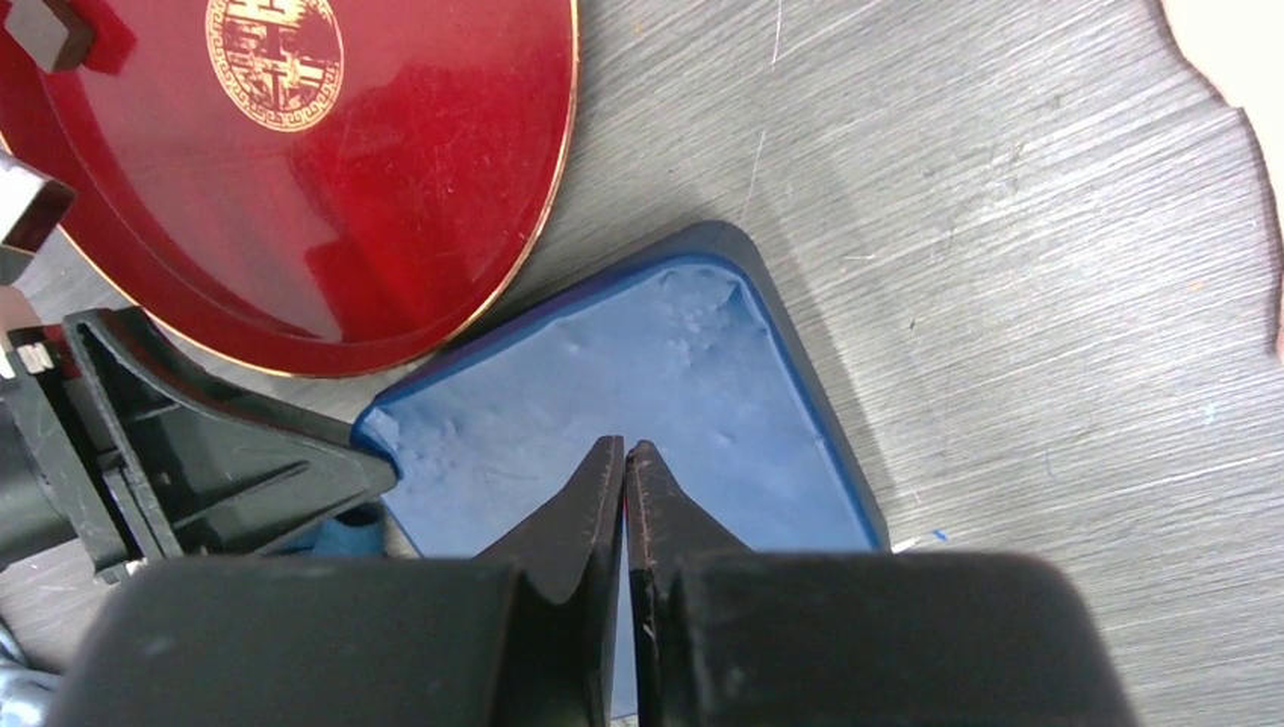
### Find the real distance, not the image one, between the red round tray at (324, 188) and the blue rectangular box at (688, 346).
19.8 centimetres

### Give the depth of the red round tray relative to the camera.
31.2 centimetres

